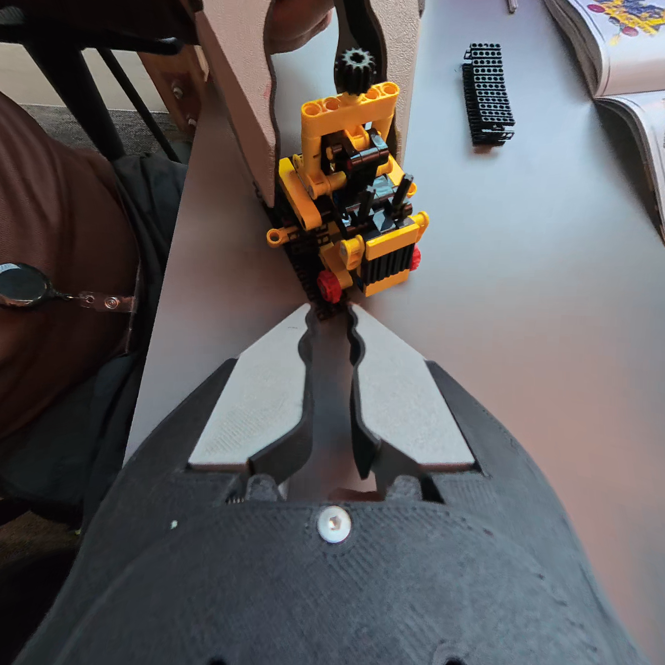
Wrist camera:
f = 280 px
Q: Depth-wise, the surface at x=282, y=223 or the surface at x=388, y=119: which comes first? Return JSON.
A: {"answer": "surface at x=388, y=119"}
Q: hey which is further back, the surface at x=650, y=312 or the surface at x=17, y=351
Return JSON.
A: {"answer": "surface at x=17, y=351"}
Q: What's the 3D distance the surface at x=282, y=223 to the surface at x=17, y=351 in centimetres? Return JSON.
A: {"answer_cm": 22}
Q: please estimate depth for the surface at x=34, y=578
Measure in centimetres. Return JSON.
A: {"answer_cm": 57}
